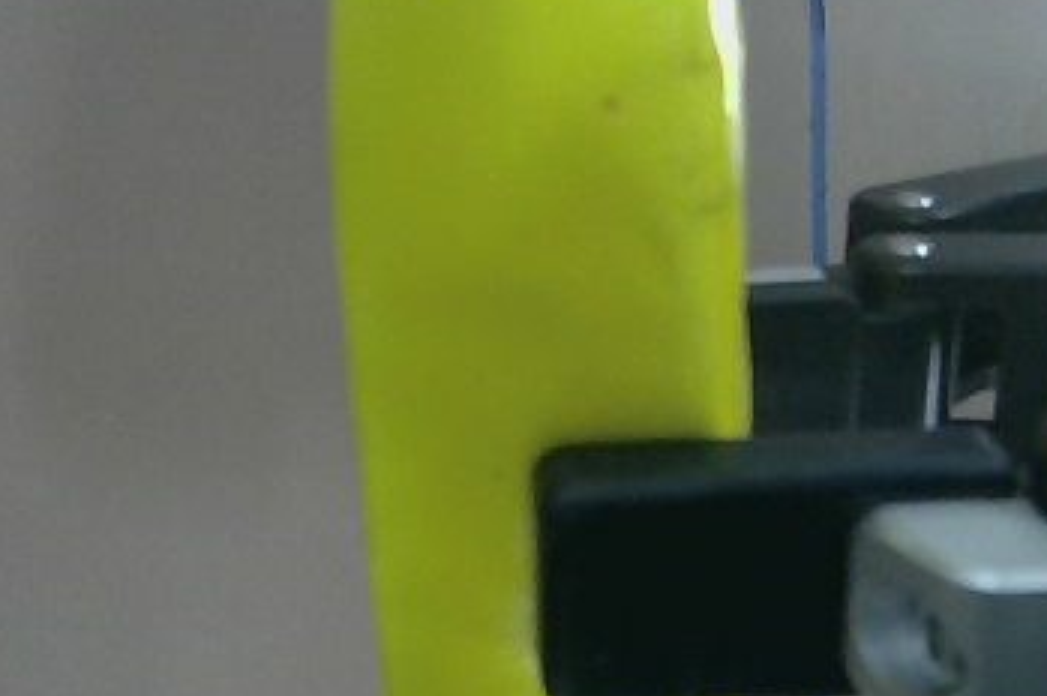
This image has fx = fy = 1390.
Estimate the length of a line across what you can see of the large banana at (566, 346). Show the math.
True size ~ 3.8 cm
Opposite edges: (353, 351), (746, 343)
Apparent size = sqrt((746 - 353)**2 + (351 - 343)**2) = 393 px
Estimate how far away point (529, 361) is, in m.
0.126
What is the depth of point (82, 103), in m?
0.376
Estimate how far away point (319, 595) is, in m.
0.435
